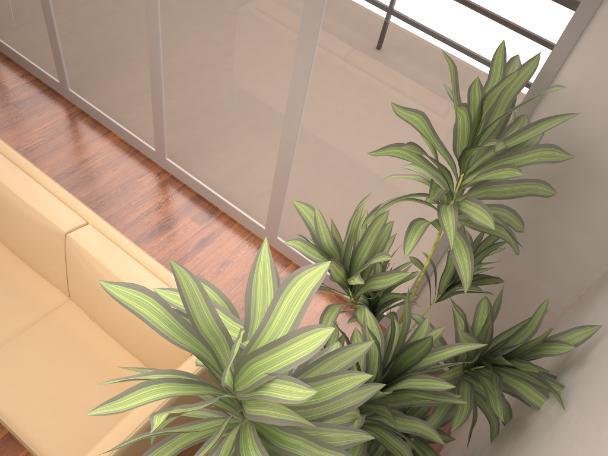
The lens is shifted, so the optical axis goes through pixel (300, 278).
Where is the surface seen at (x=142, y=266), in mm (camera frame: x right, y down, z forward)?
(-701, -54, 2334)

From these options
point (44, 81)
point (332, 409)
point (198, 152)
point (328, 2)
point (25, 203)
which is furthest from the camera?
point (44, 81)

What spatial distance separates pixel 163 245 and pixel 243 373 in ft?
8.51

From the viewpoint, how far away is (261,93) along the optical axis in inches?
109

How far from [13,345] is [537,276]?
96.4 inches

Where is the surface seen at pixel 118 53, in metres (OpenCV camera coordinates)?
(-1.15, -1.43, 3.32)

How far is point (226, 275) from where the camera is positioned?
11.1 ft

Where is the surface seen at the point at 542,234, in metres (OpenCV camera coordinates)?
(1.05, -0.19, 2.26)

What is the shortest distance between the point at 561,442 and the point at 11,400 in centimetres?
215

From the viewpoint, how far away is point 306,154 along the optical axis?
9.31 feet

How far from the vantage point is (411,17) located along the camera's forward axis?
2.03m

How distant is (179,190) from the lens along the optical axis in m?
3.73

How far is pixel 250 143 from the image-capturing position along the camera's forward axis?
307cm

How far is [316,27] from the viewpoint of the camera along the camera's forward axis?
7.59 feet

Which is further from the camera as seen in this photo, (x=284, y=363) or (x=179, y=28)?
(x=179, y=28)

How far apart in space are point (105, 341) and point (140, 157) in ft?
5.91

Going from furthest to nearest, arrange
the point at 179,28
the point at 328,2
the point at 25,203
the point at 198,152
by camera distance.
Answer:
the point at 198,152 → the point at 179,28 → the point at 25,203 → the point at 328,2

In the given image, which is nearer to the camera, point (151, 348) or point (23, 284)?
point (151, 348)

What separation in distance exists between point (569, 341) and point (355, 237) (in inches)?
31.8

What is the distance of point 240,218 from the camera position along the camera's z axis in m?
3.59

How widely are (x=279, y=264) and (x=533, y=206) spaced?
5.65 ft

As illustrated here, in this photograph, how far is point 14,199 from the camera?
2.43 meters

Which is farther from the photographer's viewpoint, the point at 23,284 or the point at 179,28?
the point at 179,28
